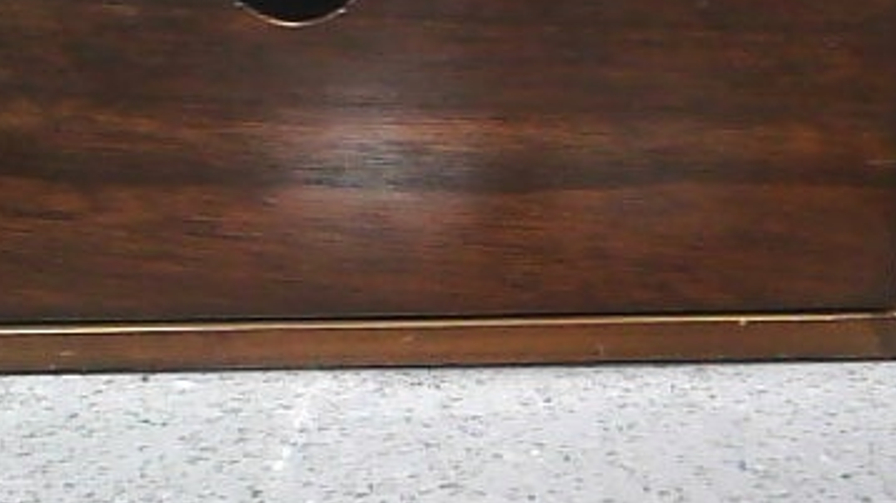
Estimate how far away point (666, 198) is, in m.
0.331
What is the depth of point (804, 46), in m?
0.316
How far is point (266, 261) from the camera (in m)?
0.334
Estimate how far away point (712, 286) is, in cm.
34.0
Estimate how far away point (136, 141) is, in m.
0.323
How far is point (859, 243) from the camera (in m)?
0.335
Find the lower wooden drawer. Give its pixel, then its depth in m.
(101, 133), 0.322 m
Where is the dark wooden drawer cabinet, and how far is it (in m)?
(707, 78), 0.319 m
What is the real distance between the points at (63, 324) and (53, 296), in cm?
0.9
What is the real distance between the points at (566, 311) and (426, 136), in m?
0.062
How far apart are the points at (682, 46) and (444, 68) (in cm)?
6.1
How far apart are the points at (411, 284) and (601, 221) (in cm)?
5.5
